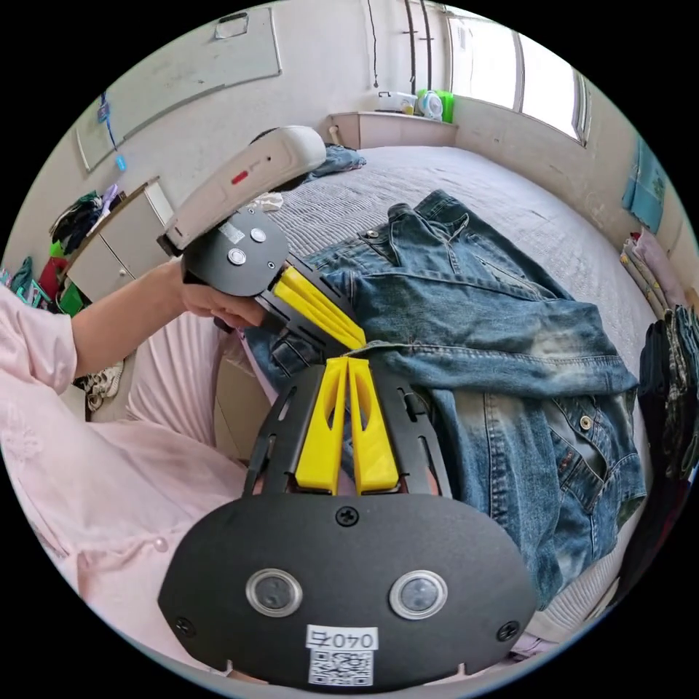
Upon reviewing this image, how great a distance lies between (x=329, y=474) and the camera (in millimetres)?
61

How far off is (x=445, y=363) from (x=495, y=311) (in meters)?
0.117

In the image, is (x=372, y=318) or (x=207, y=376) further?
(x=207, y=376)

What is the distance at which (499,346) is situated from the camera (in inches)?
7.37

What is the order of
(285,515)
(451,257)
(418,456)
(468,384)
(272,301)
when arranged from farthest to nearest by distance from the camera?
(451,257) > (468,384) > (272,301) > (418,456) > (285,515)

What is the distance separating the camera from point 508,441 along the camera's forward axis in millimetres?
161

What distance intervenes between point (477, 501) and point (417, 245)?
0.343 metres

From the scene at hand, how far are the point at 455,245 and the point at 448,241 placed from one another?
0.017 metres

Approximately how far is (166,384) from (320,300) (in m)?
0.288

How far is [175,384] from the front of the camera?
24.8 centimetres

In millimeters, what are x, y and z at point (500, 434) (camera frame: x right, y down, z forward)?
(151, 75, 165)

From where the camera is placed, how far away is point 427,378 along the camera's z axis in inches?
6.95

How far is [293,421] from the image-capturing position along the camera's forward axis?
77mm

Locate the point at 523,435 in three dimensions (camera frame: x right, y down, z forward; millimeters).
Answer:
(185, 81, 163)

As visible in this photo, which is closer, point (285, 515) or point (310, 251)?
point (285, 515)

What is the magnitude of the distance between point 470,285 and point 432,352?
124mm

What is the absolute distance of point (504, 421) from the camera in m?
0.171

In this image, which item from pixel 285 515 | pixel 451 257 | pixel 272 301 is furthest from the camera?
pixel 451 257

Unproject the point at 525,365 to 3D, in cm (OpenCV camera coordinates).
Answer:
(19.7, 0.6, 18.1)

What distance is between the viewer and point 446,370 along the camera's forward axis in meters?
0.177

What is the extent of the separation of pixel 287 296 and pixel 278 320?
18 millimetres

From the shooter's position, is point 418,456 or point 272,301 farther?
point 272,301

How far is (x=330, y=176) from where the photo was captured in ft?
1.832
